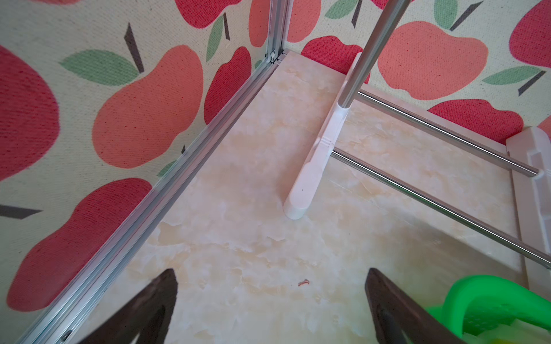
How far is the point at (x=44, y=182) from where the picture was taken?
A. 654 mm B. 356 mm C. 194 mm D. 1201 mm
C
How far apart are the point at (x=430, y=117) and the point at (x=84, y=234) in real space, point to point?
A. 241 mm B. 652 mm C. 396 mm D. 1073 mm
B
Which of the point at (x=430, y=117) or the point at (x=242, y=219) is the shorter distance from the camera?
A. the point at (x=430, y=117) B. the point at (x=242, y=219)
B
